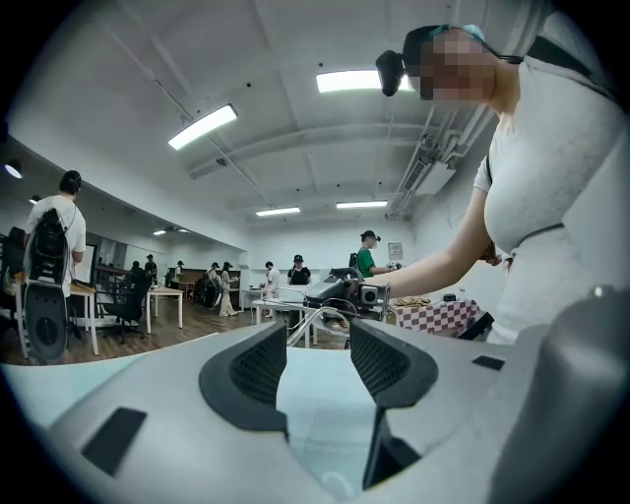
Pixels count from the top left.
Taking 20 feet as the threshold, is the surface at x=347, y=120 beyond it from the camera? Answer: No.
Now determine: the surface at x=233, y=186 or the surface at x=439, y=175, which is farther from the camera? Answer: The surface at x=233, y=186.
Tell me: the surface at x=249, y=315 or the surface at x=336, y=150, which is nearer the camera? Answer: The surface at x=336, y=150.
